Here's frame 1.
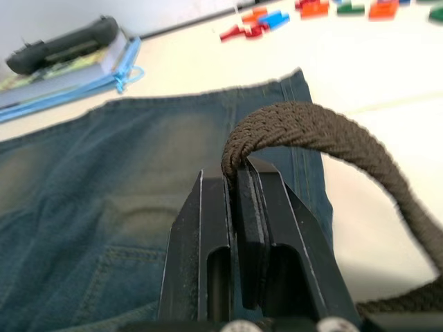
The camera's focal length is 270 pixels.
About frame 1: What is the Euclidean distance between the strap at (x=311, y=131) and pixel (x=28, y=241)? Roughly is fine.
11 in
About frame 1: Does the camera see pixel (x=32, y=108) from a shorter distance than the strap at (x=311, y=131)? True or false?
false
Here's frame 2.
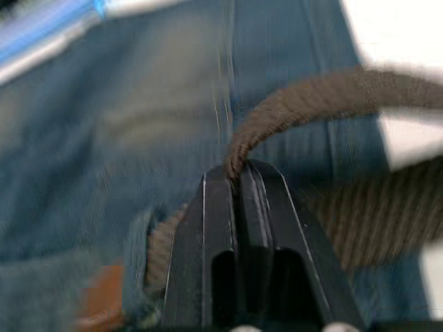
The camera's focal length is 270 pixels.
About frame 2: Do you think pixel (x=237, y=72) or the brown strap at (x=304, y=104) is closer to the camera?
the brown strap at (x=304, y=104)
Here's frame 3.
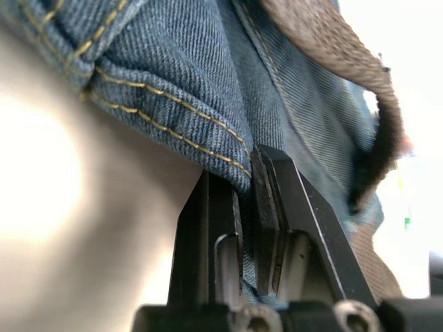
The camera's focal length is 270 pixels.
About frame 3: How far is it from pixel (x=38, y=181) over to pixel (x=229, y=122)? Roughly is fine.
2 in
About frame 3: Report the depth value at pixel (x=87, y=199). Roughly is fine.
3 in
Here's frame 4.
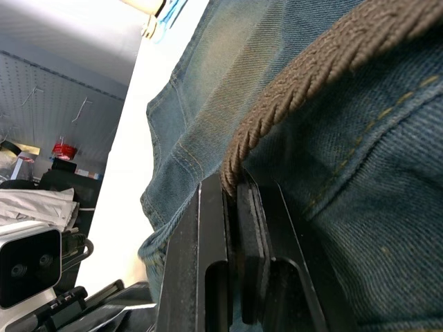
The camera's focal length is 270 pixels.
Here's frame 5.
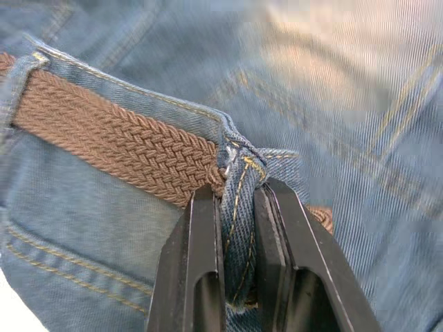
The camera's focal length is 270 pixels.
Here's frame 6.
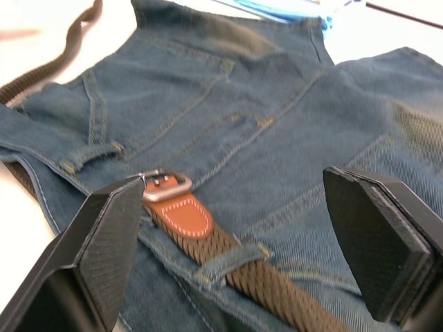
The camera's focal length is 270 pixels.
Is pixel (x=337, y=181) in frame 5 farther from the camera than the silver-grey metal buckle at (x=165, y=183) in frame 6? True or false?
false
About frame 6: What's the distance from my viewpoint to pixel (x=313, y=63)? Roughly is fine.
14 in
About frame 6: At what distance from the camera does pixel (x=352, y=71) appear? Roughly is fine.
14 in
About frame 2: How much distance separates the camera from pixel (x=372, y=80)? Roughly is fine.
3 in
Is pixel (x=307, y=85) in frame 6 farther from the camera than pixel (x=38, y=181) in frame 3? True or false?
true
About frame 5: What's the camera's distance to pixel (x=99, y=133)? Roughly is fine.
4 in
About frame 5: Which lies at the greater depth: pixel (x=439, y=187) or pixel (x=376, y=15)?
pixel (x=376, y=15)
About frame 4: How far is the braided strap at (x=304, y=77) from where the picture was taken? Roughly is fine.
3 in
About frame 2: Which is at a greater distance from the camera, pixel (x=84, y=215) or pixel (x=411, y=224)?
pixel (x=84, y=215)
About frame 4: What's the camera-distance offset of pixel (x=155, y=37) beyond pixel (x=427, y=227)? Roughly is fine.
21 in
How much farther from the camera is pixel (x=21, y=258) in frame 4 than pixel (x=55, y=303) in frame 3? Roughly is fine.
4 in
